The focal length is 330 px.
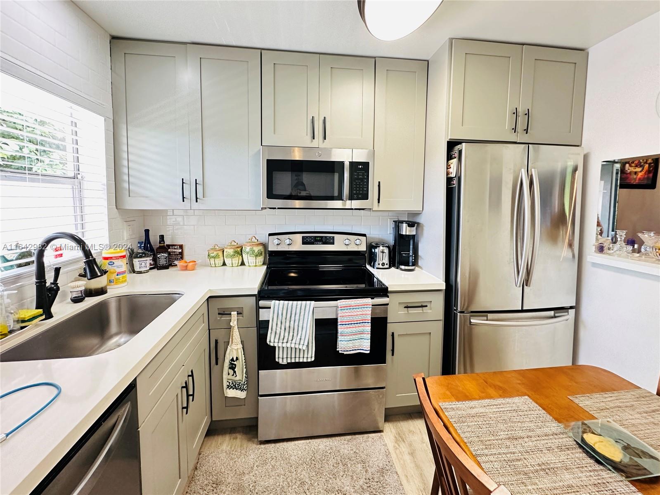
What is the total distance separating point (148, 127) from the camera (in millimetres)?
2158

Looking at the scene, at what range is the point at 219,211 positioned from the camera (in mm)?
2541

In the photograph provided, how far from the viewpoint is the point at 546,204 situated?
2.06 meters

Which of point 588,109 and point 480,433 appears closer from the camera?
point 480,433

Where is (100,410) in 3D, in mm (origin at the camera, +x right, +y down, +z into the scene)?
(-601, 427, 860)

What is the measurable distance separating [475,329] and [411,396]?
622mm

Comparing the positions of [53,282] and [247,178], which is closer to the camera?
[53,282]

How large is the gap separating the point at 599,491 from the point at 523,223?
5.26 ft

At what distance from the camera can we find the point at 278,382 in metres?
1.96

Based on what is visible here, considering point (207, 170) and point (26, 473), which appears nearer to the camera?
point (26, 473)

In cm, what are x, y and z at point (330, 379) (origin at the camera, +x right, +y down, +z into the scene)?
(0, 81, 200)

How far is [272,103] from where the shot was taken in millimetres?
2229

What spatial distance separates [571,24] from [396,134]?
3.68 ft

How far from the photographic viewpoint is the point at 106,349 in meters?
1.59

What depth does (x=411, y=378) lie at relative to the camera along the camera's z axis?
7.22ft

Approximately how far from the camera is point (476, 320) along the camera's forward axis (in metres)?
2.10

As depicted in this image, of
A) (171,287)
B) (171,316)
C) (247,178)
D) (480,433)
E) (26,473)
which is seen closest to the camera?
(26,473)

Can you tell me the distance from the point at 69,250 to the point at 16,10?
1.08 meters

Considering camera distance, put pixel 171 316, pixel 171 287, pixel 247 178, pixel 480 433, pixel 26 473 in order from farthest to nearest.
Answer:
pixel 247 178, pixel 171 287, pixel 171 316, pixel 480 433, pixel 26 473

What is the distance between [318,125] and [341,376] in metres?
1.67

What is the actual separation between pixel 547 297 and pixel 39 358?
105 inches

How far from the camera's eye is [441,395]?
110 cm

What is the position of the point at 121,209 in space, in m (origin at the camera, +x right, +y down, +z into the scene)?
(-1.41, -0.25, 2.22)
